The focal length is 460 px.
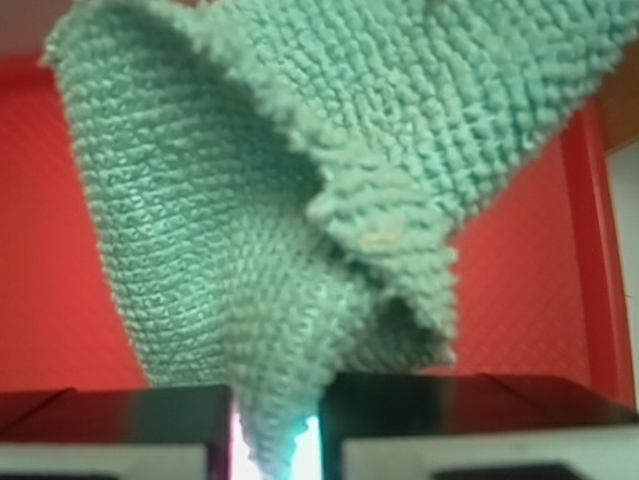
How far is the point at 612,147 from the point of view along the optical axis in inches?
11.14

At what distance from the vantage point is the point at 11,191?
25.6 cm

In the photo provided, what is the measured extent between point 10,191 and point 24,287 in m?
0.06

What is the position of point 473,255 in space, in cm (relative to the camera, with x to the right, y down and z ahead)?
(9.0, 0.9, 27.7)

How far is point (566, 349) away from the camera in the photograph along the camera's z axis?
27.5 cm

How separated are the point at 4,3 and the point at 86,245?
14.1cm

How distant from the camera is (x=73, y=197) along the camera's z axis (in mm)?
259

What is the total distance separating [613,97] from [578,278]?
10.7cm

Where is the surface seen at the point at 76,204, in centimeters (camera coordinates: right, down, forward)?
(-14.6, -2.2, 25.9)

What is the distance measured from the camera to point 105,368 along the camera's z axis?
24.6 centimetres

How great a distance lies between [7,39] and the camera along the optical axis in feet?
0.80

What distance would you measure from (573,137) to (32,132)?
0.33m

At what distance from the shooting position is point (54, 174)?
10.24 inches

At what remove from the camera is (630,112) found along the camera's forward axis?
264 millimetres

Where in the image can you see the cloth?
(363, 148)
